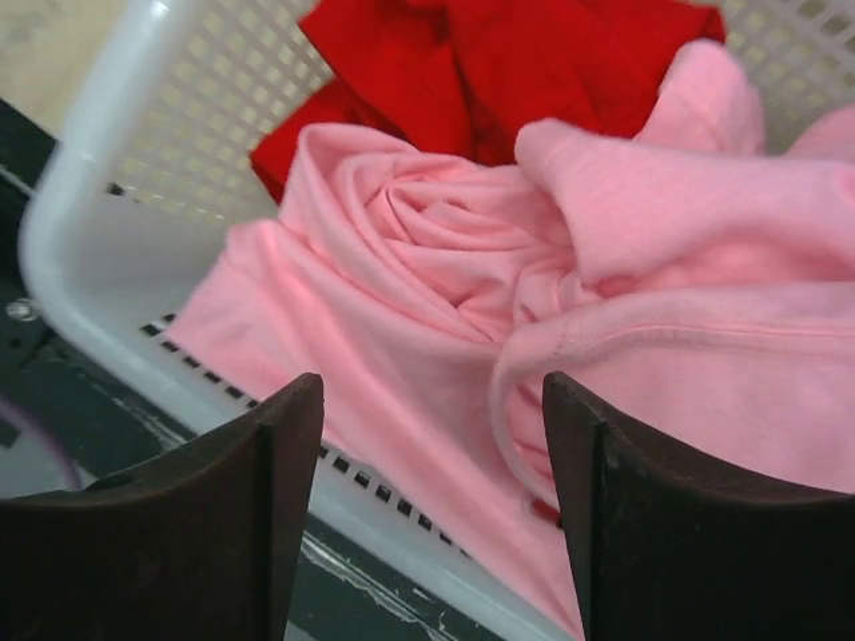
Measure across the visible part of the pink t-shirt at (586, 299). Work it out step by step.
Real size: about 20.0 cm
Endpoints: (428, 516), (747, 81)
Size in pixels = sqrt((747 - 428)^2 + (516 - 81)^2) = 539 px
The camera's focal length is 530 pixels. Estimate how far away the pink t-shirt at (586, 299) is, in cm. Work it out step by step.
Depth = focal length * real size / size in pixels = 530 * 20.0 / 539 = 19.7 cm
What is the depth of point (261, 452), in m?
0.10
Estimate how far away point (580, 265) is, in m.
0.15
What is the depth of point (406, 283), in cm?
18.2
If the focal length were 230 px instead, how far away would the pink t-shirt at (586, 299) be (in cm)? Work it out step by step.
Depth = focal length * real size / size in pixels = 230 * 20.0 / 539 = 8.5 cm
